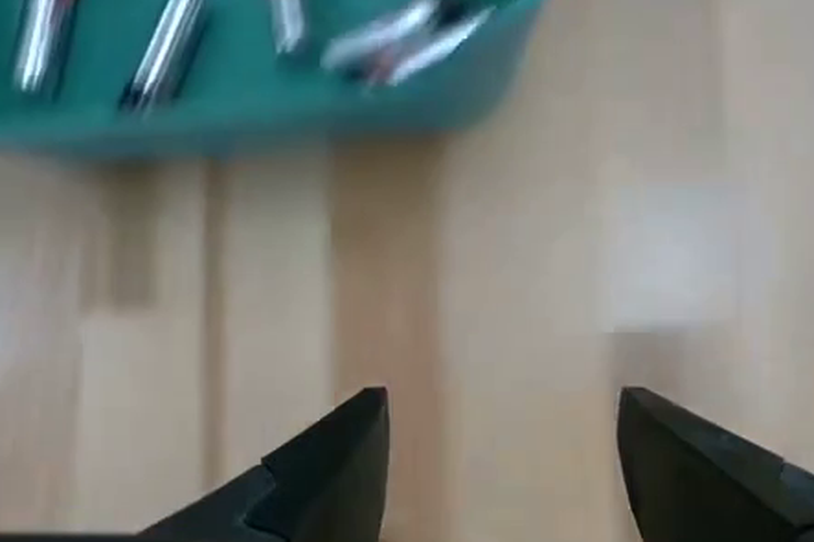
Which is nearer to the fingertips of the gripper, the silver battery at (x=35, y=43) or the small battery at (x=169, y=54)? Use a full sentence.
Relative to the fingertips, the closer of the silver battery at (x=35, y=43) and the small battery at (x=169, y=54) is the small battery.
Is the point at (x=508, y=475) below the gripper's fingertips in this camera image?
Yes.
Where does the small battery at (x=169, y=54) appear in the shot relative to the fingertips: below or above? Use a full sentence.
In the shot, the small battery at (x=169, y=54) is above the fingertips.
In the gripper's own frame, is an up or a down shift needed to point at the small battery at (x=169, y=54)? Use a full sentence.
In the gripper frame, pointing straight at the small battery at (x=169, y=54) requires the gripper to move up.
